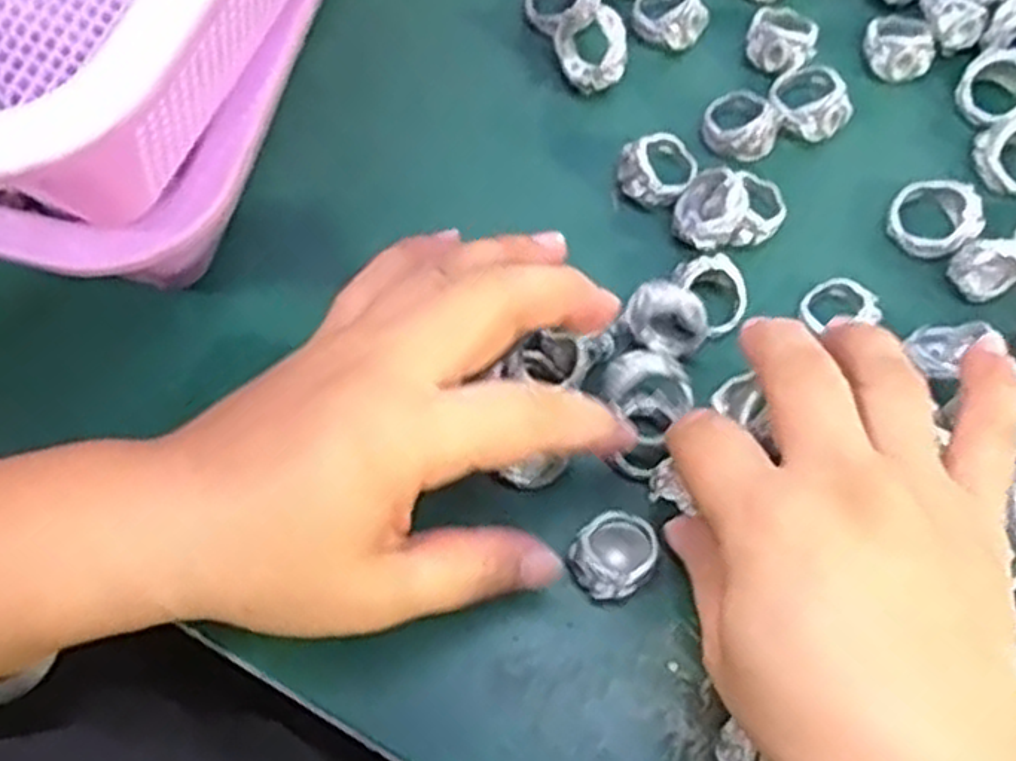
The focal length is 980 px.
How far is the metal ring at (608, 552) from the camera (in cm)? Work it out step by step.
Edges: (567, 557), (660, 557)
Actual span ≈ 2.9 cm
Span in pixels = 660 - 567 = 93 px
Distance = focal length × actual span / span in pixels = 980 × 2.9 / 93 = 30.6 cm
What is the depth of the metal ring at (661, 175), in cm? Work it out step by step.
Edges: (615, 170), (697, 170)
Actual span ≈ 2.9 cm
Span in pixels = 697 - 615 = 82 px
Distance = focal length × actual span / span in pixels = 980 × 2.9 / 82 = 34.7 cm
